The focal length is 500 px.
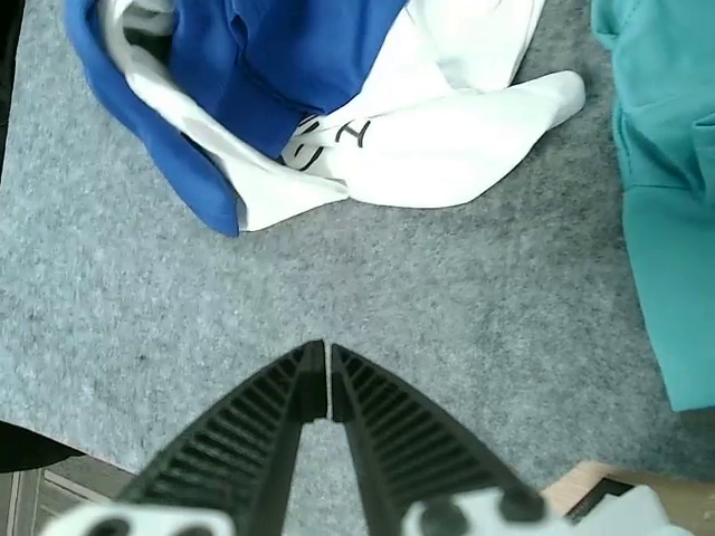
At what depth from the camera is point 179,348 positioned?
327mm

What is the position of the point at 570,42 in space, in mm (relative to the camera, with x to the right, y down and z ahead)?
(103, -109, 243)

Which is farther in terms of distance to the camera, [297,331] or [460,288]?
[297,331]

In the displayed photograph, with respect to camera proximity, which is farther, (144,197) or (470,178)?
(144,197)

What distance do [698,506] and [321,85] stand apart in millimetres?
272

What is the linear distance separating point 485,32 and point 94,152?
0.893 feet

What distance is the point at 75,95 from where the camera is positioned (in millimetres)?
363

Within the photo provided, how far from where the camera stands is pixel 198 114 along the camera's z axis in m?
0.203

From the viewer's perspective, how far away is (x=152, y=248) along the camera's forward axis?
1.104 ft

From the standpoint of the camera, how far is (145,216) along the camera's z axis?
1.111 ft

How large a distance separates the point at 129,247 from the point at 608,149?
0.969ft

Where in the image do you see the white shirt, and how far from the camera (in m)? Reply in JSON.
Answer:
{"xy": [448, 145], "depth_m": 0.225}

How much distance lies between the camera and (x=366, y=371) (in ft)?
0.394

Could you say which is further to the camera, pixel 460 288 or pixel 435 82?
pixel 460 288

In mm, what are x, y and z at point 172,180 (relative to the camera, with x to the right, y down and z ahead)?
(-104, -51, 287)

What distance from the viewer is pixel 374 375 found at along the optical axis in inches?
4.57

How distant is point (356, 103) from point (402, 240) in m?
0.075

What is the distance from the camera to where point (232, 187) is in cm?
27.8
